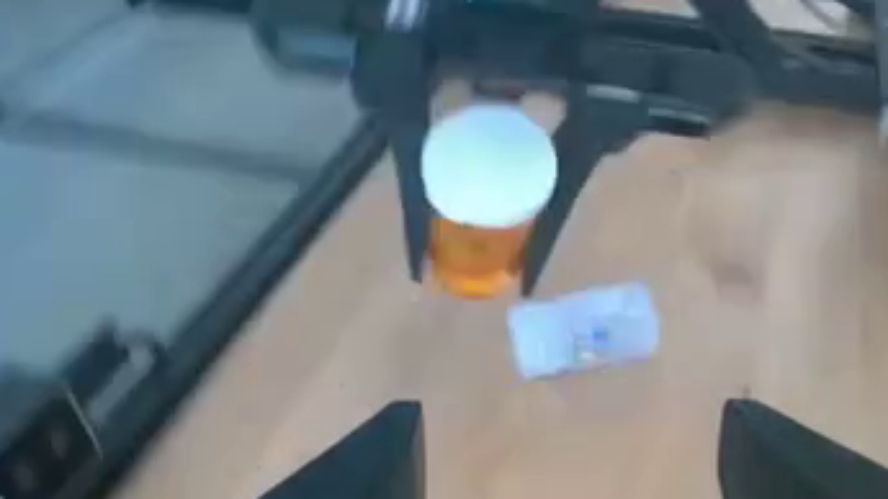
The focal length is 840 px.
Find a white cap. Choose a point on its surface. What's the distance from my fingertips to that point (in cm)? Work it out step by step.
Where the fingertips would meet: at (582, 453), depth ≈ 10.9 cm
White cap: at (490, 153), depth ≈ 27.5 cm
Ahead = object depth − fingertip depth = 27.5 − 10.9 = 16.6 cm
Right of the fingertips ≈ -1.4 cm
Down from the fingertips ≈ -7.1 cm
Total distance = √(ahead² + right² + down²) = √(16.6² + (-1.4)² + (-7.1)²) = 18.1 cm
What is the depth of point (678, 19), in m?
0.601
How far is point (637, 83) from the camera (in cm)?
30.3
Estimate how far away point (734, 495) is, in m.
0.101
